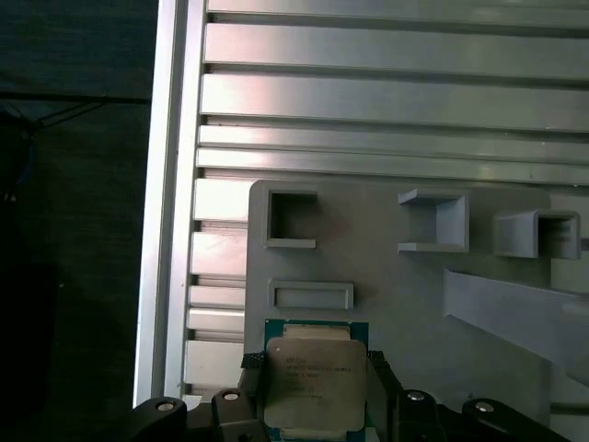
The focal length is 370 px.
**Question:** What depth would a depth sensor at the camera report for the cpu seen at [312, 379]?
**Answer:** I'd estimate 152 millimeters.

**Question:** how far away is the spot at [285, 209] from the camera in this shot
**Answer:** Close to 262 millimeters.

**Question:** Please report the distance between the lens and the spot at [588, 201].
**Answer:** 266 millimeters from the camera.

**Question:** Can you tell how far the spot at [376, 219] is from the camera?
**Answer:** Looks like 261 millimeters.

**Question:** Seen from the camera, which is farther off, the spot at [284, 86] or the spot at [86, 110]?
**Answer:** The spot at [86, 110], I'd say.

